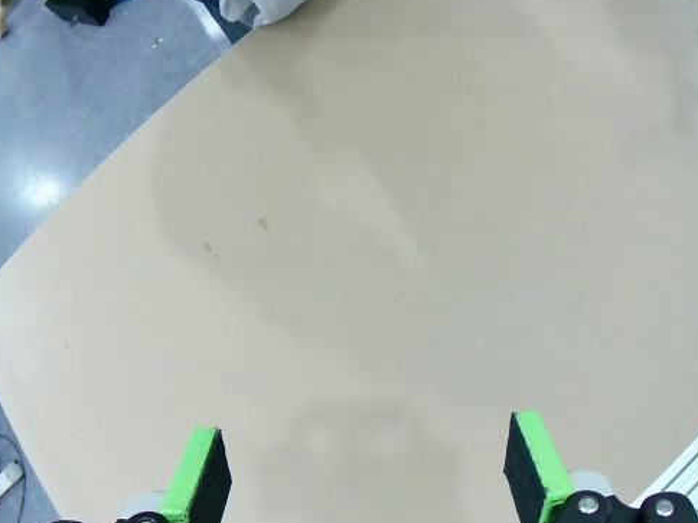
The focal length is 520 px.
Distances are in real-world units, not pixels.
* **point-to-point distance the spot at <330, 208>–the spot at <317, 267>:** 0.054 meters
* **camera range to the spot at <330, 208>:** 0.460 meters
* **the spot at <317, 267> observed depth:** 0.451 meters
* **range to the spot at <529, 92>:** 0.448 meters
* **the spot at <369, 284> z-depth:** 0.440 meters
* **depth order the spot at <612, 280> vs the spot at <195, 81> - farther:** the spot at <195, 81>
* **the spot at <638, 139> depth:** 0.421 meters
